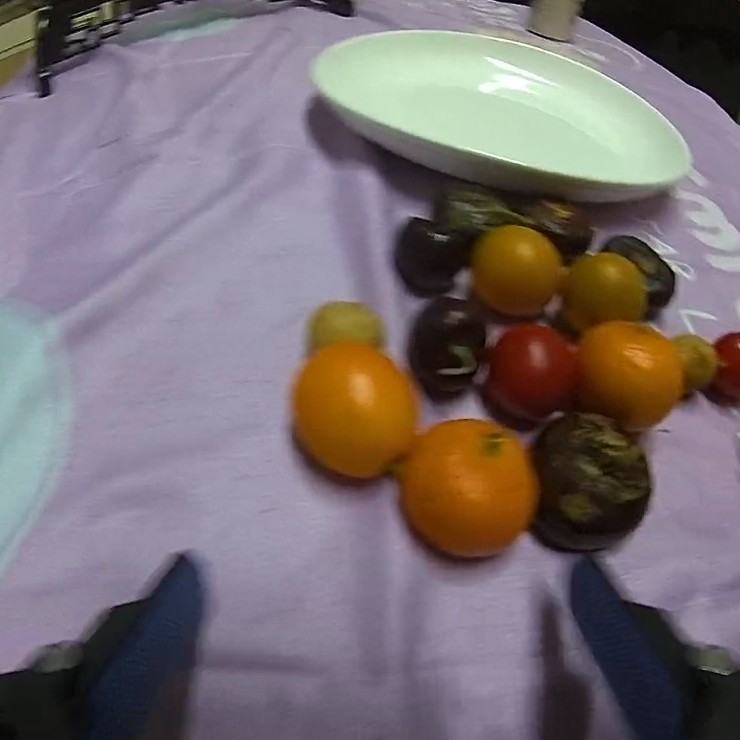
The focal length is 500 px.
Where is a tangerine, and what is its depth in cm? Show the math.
Location: (466, 477)
Endpoints: (400, 488), (538, 488)
Size in the image = 538 - 400 = 138 px
Real size ≈ 3.7 cm
Distance from the camera = focal length · real size / size in the image = 500 · 3.7 / 138 = 13.4 cm
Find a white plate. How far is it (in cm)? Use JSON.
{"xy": [498, 112], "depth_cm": 29.8}
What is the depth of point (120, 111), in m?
0.284
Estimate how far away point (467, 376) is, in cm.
16.0
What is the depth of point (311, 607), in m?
0.124
